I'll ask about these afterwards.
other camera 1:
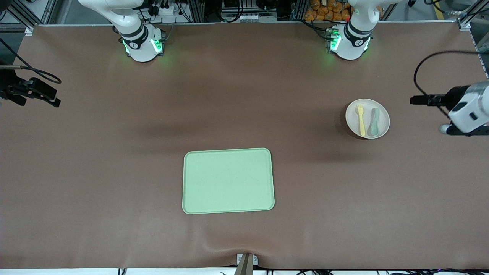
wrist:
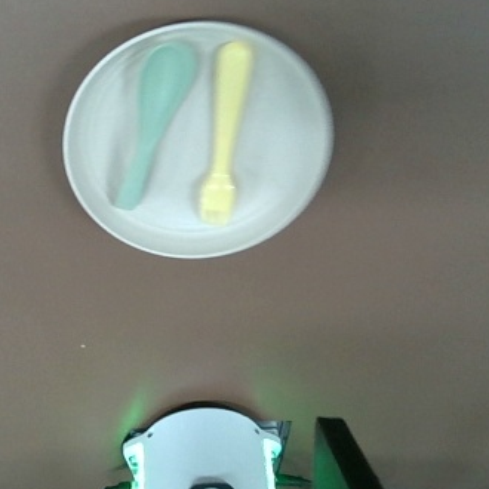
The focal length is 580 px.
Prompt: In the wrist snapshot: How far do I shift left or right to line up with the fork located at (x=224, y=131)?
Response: right 42 millimetres

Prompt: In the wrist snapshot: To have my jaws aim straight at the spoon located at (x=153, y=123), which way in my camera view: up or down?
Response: up

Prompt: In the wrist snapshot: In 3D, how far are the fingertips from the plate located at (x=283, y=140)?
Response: 335 millimetres

